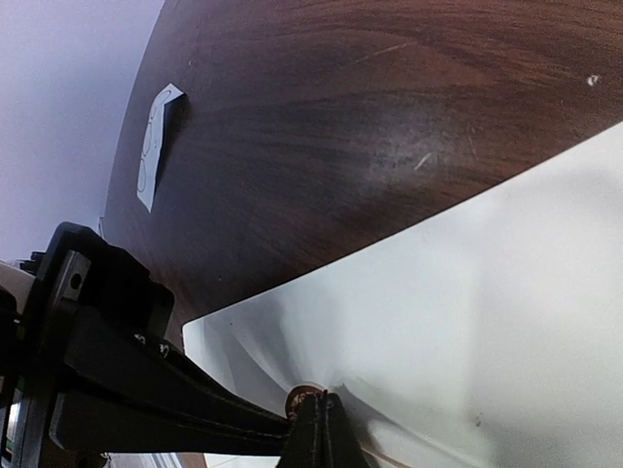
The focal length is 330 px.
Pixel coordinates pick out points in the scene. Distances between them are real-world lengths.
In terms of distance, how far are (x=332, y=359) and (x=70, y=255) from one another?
0.325ft

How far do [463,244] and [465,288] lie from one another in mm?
10

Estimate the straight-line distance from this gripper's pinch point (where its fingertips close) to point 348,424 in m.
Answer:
0.022

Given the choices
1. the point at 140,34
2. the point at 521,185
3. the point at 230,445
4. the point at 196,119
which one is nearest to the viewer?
the point at 521,185

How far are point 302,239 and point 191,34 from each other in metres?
0.270

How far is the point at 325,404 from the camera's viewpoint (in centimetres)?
8.4

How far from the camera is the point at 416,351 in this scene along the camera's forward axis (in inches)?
3.07

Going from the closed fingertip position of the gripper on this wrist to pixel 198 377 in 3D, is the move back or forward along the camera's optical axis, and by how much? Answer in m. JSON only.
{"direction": "forward", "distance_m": 0.026}

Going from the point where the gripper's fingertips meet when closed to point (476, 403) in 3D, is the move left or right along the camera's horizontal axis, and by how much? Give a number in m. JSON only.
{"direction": "right", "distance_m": 0.036}

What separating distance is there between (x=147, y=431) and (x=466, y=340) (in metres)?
0.092

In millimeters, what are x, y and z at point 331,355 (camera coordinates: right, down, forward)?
(5, 39, 99)

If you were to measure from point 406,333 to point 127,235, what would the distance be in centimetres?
36.4

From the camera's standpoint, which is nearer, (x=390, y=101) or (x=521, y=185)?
(x=521, y=185)

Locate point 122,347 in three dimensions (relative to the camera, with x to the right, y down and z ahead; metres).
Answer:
(-0.058, 0.035, 0.083)

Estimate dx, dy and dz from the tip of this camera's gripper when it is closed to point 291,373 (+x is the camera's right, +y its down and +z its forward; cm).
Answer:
(-1.0, -0.4, 1.9)

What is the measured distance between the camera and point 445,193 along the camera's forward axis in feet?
0.253

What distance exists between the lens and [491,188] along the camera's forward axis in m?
0.069

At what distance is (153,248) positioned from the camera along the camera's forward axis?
252 millimetres

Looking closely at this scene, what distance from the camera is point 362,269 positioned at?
9.4 cm

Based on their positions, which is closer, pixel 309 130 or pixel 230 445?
pixel 230 445

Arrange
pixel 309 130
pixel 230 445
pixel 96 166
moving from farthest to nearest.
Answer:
1. pixel 96 166
2. pixel 309 130
3. pixel 230 445

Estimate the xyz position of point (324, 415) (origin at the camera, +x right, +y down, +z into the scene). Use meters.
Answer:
(0.002, 0.050, 0.080)

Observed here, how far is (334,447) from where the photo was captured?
6.3 centimetres

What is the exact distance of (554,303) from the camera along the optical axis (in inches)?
2.17

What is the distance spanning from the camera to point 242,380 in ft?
0.435

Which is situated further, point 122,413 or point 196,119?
point 196,119

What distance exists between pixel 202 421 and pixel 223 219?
0.323 feet
